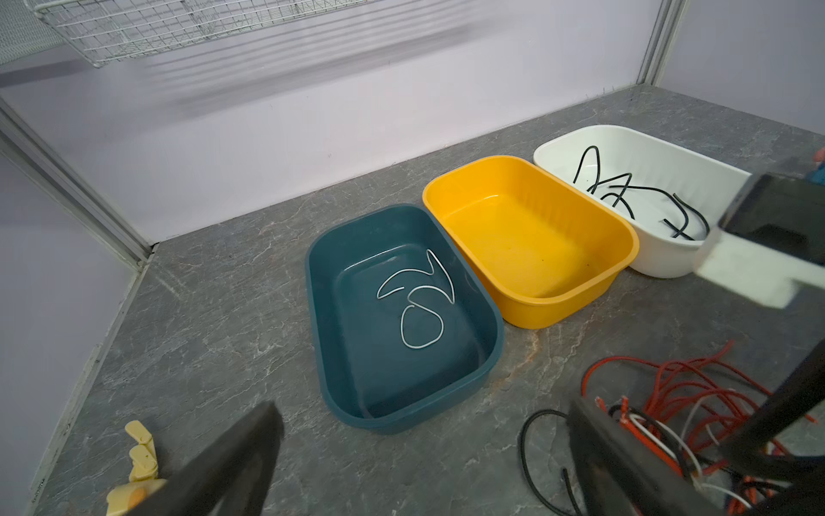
**Question:** How far ahead, along the approach direction, is the yellow bin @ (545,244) from the gripper fingers, in mm? Roughly is fine.
**Answer:** In the pointing direction, the distance still to close between the jaws and the yellow bin is 290 millimeters.

**Question:** Looking down the gripper's axis, how far ahead of the tips is the dark teal rectangular plastic tub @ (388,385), in mm? Roughly is fine.
**Answer:** Along where the gripper points, the separation between its tips and the dark teal rectangular plastic tub is 145 millimeters.

**Question:** How far laterally do the gripper fingers have to travel to be aligned with the small cream plastic toy, in mm? Roughly is fine.
**Answer:** The arm's lateral step to align the jaws with the small cream plastic toy is 233 millimeters left.

**Question:** Ignoring left-right and up-down, how far ahead of the fingers along the tool axis is the small cream plastic toy, in mm? Roughly is fine.
**Answer:** Counting only the direction the gripper points, the small cream plastic toy is ahead of the jaw tips by 67 millimeters.

**Question:** In the gripper's own frame, where vertically is the small cream plastic toy compared with the gripper's line of pointing, in mm? Roughly is fine.
**Answer:** In the gripper's frame, the small cream plastic toy sits relative to its pointing line, up or down, at 179 millimeters down.

